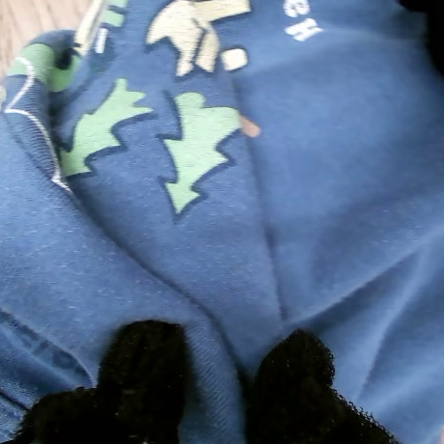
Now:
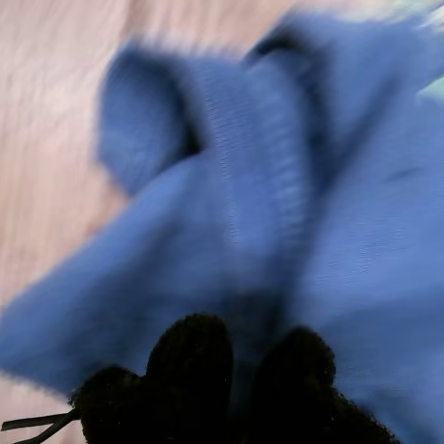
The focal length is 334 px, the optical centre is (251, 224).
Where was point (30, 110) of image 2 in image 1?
out of view
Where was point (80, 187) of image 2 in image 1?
out of view
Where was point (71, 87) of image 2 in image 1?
out of view
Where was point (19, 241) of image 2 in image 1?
out of view
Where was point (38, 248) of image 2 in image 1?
out of view
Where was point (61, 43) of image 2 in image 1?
out of view
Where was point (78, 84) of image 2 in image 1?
out of view
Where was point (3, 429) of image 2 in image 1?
out of view
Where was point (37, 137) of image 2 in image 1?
out of view
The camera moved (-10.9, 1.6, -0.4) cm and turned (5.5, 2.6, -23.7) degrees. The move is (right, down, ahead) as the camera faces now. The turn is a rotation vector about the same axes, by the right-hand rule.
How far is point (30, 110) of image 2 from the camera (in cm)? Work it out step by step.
Same point in image 1: out of view, so can't triangulate
Estimated depth ≈ 11.7 cm
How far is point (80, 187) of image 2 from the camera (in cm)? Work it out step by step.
Same point in image 1: out of view, so can't triangulate
Estimated depth ≈ 12.1 cm
